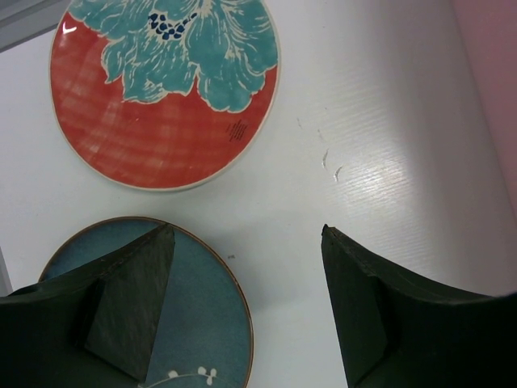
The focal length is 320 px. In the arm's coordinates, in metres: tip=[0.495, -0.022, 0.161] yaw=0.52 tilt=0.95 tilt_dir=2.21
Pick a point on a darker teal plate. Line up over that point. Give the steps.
Darker teal plate: pixel (203, 345)
Going straight down, the gripper lands at: (279, 225)
Gap right in the picture ≈ -0.069 m
Gap up in the picture ≈ -0.109 m
Picture right, in the arm's axes = (cos(yaw), sin(yaw)) = (cos(0.52), sin(0.52)) = (0.868, 0.497)
Picture up, in the arm's axes = (-sin(yaw), cos(yaw)) = (-0.497, 0.868)
Move = gap right * picture right + gap up * picture up = -0.069 * (0.868, 0.497) + (-0.109) * (-0.497, 0.868) = (-0.006, -0.129) m
Target = tip + move = (0.495, -0.022) + (-0.006, -0.129) = (0.489, -0.151) m
Distance to move = sqrt((-0.006)^2 + (-0.129)^2) = 0.129 m
Lined up already (within 0.02 m)? 0.129 >= 0.02, so no
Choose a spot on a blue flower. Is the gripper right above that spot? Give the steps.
Blue flower: pixel (167, 44)
Going straight down, the gripper lands at: (279, 225)
Gap right in the picture ≈ -0.099 m
Gap up in the picture ≈ 0.169 m
Picture right, in the arm's axes = (cos(yaw), sin(yaw)) = (cos(0.52), sin(0.52)) = (0.868, 0.497)
Picture up, in the arm's axes = (-sin(yaw), cos(yaw)) = (-0.497, 0.868)
Move = gap right * picture right + gap up * picture up = -0.099 * (0.868, 0.497) + 0.169 * (-0.497, 0.868) = (-0.170, 0.097) m
Target = tip + move = (0.495, -0.022) + (-0.170, 0.097) = (0.325, 0.075) m
Distance to move = sqrt((-0.170)^2 + 0.097^2) = 0.196 m
Lined up (within 0.02 m)? 0.196 >= 0.02, so no
